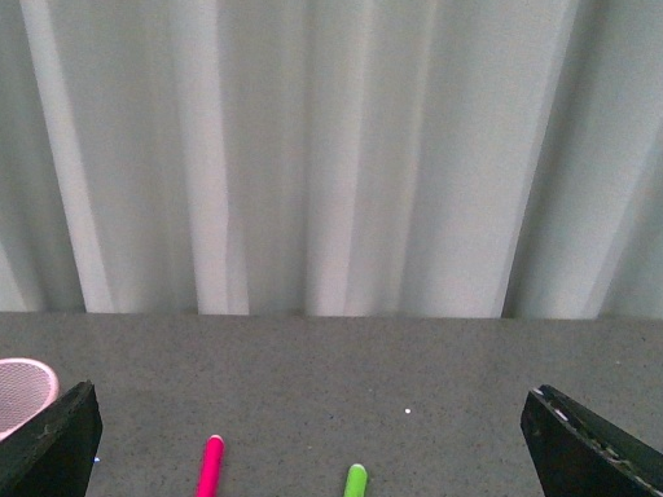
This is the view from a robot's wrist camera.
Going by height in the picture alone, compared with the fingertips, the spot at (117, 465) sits lower.
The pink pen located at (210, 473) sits 13.7 in from the gripper's fingertips.
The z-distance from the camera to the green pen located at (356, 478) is 16.3 in.
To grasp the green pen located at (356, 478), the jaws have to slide right.
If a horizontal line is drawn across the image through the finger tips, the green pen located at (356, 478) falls below it.
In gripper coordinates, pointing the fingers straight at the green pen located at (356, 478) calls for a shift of 2.7 in to the right and 10.8 in down.
